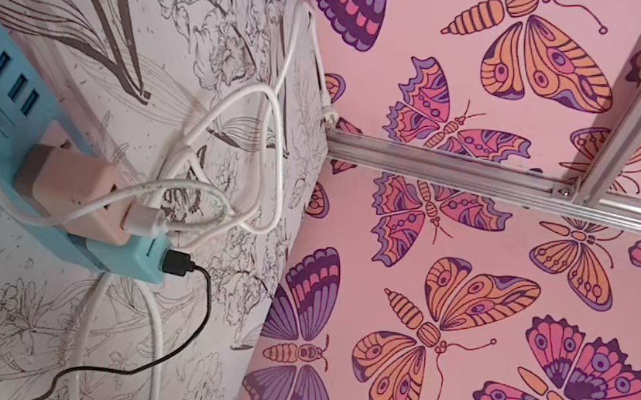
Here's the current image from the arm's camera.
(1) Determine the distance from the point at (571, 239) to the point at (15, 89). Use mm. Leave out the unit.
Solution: 760
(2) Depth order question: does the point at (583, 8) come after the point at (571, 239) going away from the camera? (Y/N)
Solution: N.
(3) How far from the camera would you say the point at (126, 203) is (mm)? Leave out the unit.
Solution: 255
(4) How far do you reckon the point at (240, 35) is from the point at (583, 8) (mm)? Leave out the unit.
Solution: 370
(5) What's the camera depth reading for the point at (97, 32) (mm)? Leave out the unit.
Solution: 326
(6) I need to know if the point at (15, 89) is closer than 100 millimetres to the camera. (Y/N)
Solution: N.
